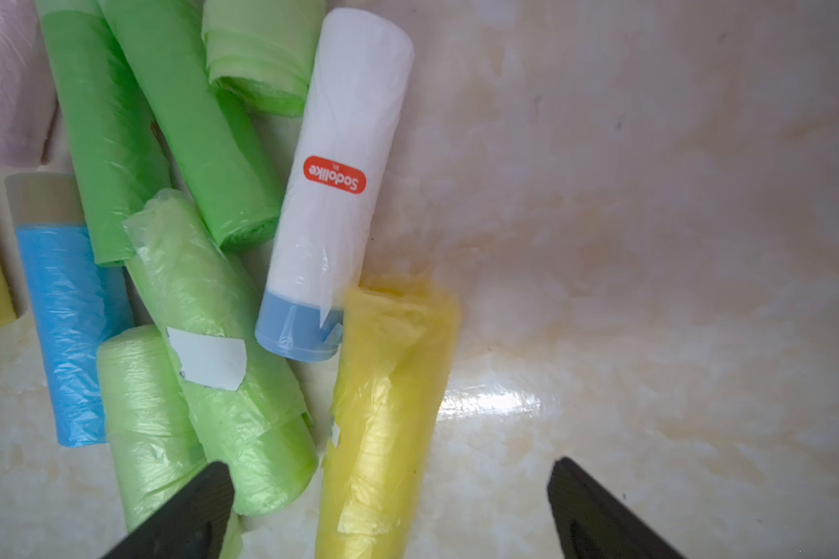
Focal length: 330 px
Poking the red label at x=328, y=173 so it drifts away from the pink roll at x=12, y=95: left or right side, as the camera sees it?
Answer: left
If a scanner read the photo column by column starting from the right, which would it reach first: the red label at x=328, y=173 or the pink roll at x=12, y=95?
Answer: the red label
